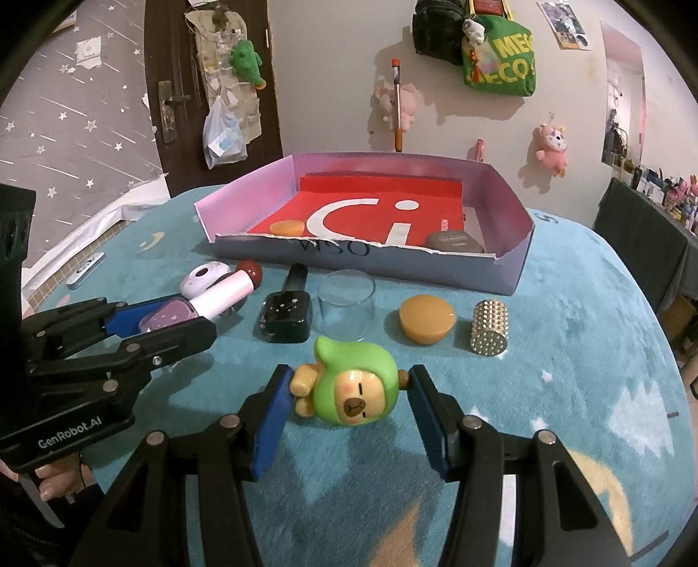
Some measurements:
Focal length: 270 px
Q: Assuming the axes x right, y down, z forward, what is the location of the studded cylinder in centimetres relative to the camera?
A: 8.5, 2.2, 14.8
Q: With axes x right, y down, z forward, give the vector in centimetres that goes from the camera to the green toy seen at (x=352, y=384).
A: 0.1, 3.2, 10.1
